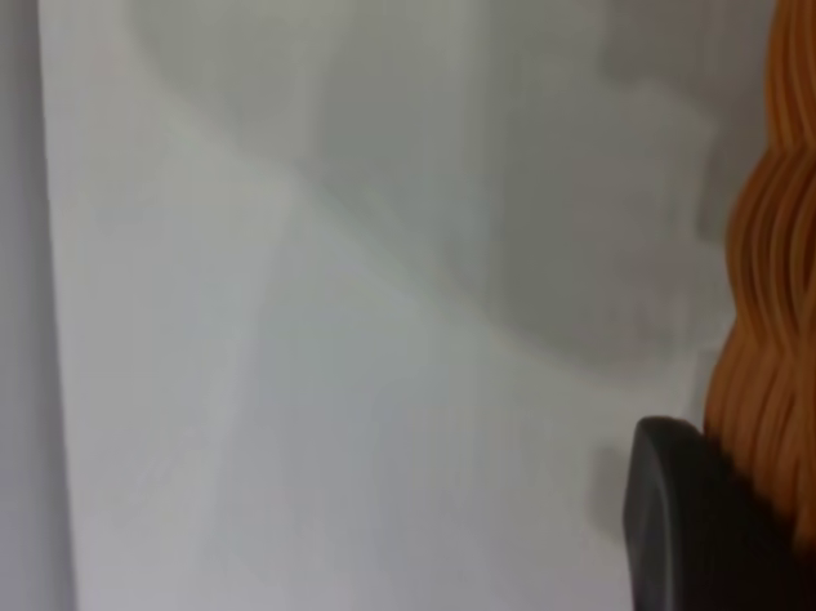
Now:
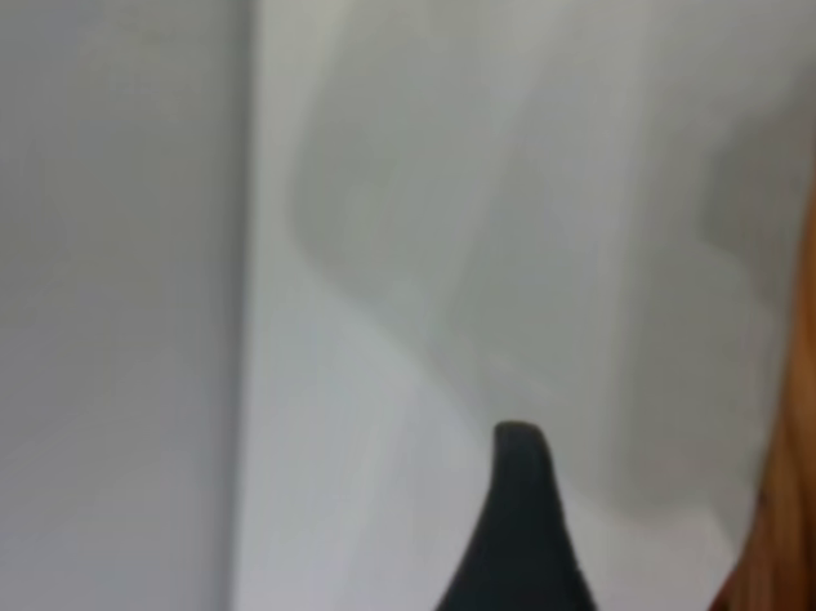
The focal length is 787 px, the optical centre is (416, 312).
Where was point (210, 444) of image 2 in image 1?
[1, 165]
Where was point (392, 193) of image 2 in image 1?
out of view
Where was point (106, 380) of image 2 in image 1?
out of view
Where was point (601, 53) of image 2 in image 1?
out of view
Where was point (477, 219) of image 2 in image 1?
out of view
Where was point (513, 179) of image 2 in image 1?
out of view
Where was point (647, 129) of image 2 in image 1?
out of view
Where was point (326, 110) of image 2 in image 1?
out of view
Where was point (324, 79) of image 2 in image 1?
out of view
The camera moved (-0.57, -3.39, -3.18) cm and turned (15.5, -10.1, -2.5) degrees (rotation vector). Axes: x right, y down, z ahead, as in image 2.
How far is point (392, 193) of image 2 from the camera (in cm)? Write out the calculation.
In image 1: out of view, so can't triangulate
Estimated depth ≈ 30.9 cm
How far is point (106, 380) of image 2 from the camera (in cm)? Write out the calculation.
In image 1: out of view, so can't triangulate
Estimated depth ≈ 30.8 cm
